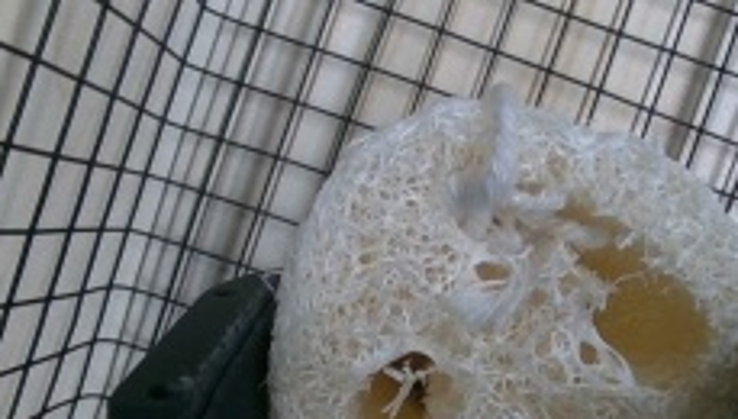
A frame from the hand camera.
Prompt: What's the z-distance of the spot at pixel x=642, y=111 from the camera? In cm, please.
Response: 16.0

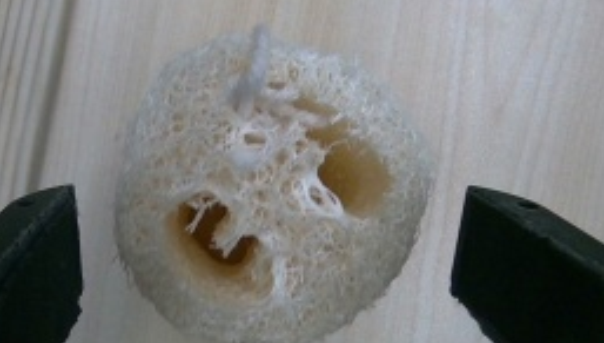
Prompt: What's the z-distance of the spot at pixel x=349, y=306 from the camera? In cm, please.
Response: 10.2

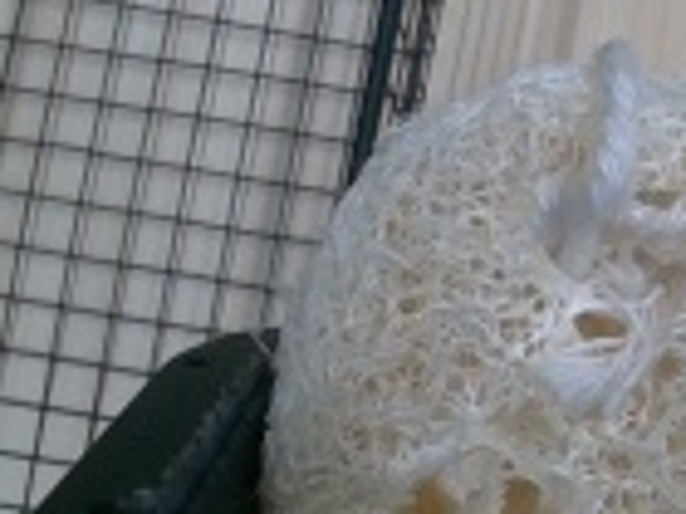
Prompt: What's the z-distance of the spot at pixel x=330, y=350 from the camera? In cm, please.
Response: 8.0

